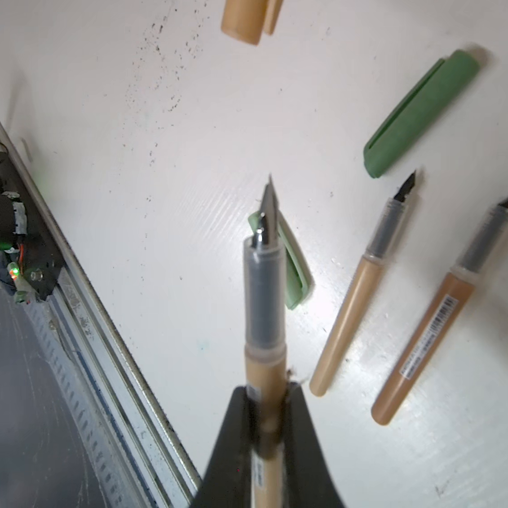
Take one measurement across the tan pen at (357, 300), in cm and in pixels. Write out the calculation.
Real size ≈ 12.0 cm
Endpoints: (318, 396), (408, 177)
Apparent size = √((408 − 318)² + (396 − 177)²) = 237 px
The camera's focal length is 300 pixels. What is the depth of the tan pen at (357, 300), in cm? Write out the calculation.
Depth = focal length × real size ÷ apparent size = 300 × 12.0 ÷ 237 = 15.2 cm
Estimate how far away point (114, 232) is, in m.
0.28
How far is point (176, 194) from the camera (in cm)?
23.5
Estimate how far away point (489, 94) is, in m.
0.13
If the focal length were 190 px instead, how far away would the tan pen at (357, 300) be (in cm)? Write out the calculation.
Depth = focal length × real size ÷ apparent size = 190 × 12.0 ÷ 237 = 9.6 cm
